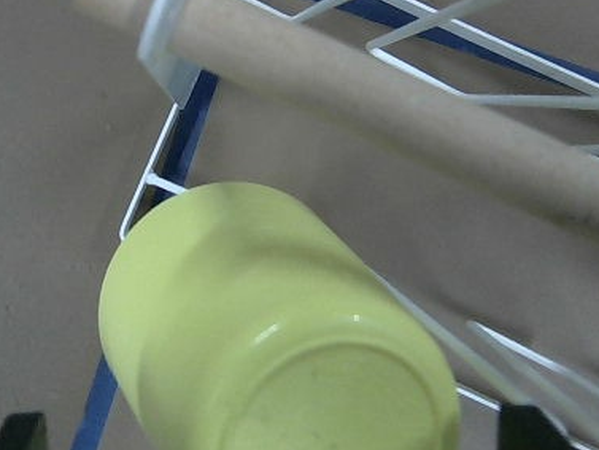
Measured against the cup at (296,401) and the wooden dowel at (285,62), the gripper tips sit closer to the cup.
